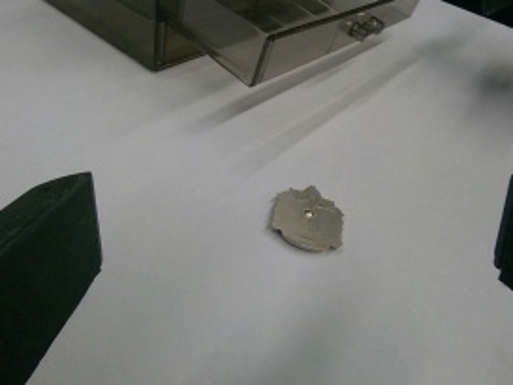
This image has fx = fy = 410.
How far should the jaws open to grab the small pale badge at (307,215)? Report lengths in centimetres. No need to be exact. 3 cm
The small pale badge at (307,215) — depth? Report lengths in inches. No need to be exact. 8 in
